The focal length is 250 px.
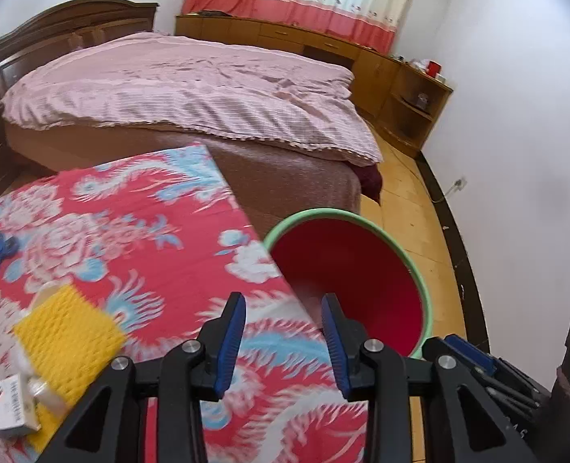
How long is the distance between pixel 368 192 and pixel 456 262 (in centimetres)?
90.1

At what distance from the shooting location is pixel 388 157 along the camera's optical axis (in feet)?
6.262

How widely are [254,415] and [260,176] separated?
555mm

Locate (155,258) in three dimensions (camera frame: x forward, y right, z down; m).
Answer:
(0.224, -0.130, 0.027)

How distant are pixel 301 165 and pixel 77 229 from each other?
0.517m

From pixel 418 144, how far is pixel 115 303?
8.101 ft

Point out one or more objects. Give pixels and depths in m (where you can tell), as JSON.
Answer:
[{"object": "blue spinner", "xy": [3, 247]}, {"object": "yellow foam net", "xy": [67, 332]}, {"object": "red flowered tablecloth", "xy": [136, 251], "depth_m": 0.223}, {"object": "small white box", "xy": [5, 407]}, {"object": "bed", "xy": [193, 89], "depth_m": 0.652}, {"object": "green-rimmed red bin", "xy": [423, 292], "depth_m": 0.301}]

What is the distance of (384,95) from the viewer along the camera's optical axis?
85.07 inches

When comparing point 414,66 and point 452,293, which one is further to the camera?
point 414,66

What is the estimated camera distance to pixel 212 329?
0.087m

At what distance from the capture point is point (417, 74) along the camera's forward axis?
177.4cm

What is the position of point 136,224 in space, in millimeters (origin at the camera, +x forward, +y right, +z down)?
(245, -168, -9)

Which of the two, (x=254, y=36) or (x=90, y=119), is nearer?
(x=90, y=119)

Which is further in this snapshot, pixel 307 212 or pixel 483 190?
pixel 483 190

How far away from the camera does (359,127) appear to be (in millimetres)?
653

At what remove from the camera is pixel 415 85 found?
6.109 feet

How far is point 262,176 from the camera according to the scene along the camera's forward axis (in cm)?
62.8

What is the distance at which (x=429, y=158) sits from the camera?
180.3 cm
